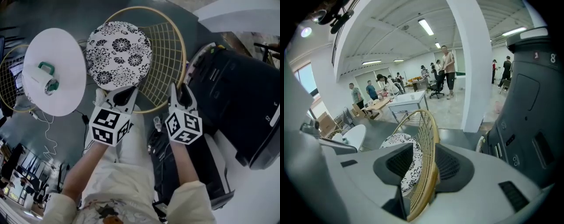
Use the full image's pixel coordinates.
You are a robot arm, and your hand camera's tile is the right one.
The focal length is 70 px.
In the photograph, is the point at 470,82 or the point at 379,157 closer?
the point at 379,157

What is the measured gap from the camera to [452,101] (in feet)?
7.324

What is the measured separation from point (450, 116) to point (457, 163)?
5.700ft

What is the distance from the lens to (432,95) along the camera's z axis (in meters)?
2.934

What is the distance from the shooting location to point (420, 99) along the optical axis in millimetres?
1050

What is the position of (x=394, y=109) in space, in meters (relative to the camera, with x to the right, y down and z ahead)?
(-0.566, -0.032, 1.243)

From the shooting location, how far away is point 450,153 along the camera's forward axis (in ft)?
0.217

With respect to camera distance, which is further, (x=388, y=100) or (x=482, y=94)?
(x=388, y=100)

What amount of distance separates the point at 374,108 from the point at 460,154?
200.4 centimetres

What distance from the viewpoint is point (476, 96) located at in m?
0.527

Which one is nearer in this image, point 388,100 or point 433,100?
point 388,100

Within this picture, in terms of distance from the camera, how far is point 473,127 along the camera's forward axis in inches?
29.81

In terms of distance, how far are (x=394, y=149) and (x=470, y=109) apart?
0.786 m

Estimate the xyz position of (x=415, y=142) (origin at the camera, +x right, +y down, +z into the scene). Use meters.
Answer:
(-0.054, 0.207, 0.410)

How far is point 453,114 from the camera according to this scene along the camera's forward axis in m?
1.683

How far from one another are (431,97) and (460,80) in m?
1.642

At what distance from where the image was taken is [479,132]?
30.42 inches
